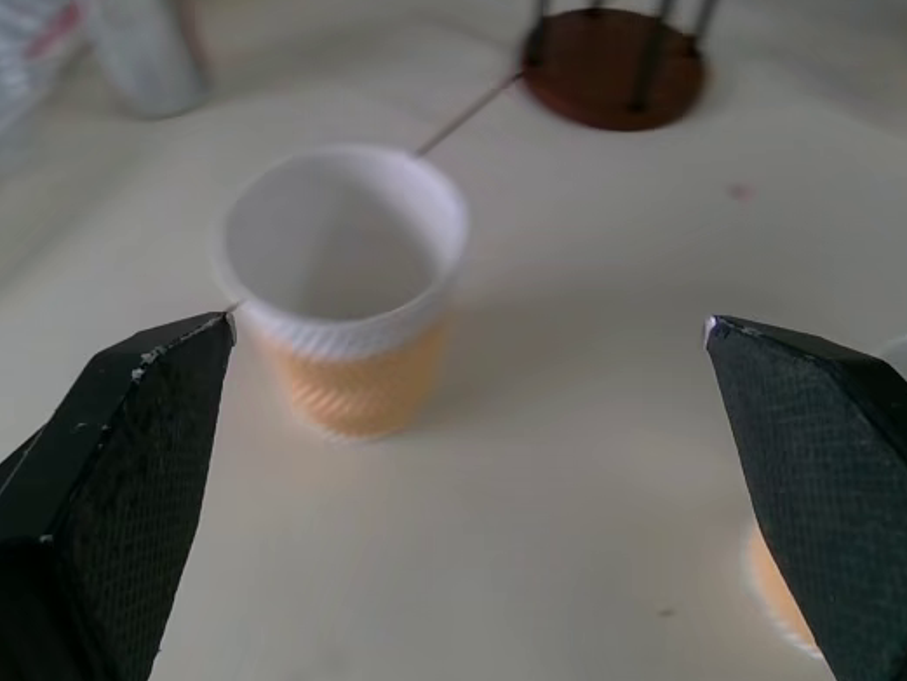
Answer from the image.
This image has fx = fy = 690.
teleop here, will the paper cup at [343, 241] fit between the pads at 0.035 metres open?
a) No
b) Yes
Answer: a
